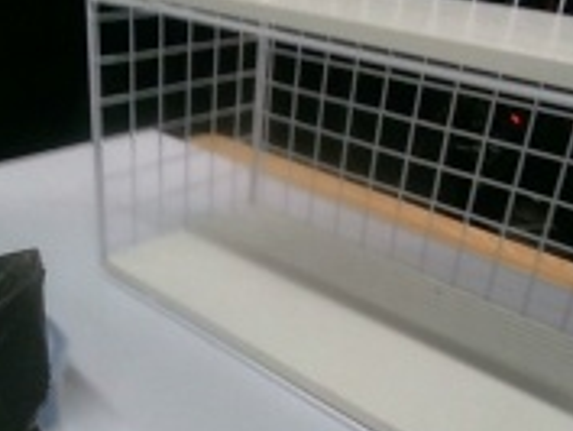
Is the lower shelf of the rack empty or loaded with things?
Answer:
The part of the lower shelf in view is empty.
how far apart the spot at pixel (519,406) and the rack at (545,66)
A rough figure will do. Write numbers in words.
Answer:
nineteen centimetres
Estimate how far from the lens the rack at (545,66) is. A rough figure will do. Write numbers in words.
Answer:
twenty-six centimetres
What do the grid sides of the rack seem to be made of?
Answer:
They seem to be made of metal wire.
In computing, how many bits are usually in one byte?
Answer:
Eight bits
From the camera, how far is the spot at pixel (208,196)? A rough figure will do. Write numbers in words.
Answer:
sixty-four centimetres
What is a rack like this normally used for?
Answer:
Storing or displaying things
